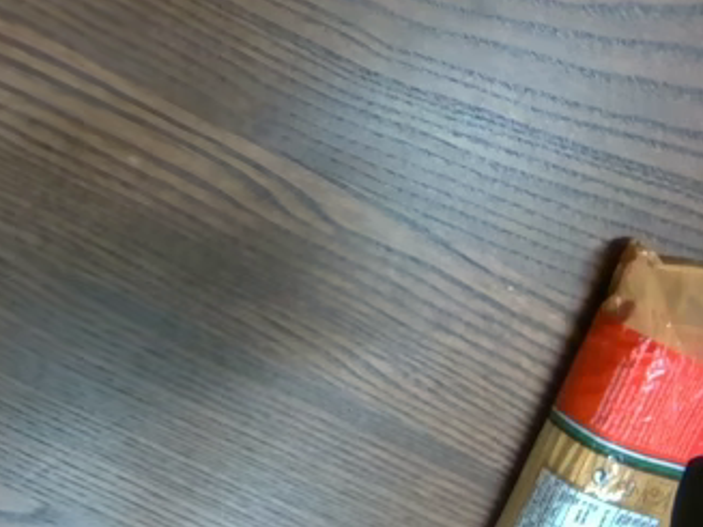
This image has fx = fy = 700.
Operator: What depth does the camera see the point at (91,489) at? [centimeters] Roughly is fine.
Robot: The camera is 27cm from the point at (91,489).
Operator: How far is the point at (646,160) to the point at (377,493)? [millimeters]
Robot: I get 162mm.
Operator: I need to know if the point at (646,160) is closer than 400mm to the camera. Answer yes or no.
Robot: yes
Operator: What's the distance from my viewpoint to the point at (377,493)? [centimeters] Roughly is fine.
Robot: I'd say 28cm.
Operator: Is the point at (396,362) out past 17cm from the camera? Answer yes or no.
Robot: yes
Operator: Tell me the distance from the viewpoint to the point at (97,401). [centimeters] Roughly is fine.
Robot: Roughly 26cm.
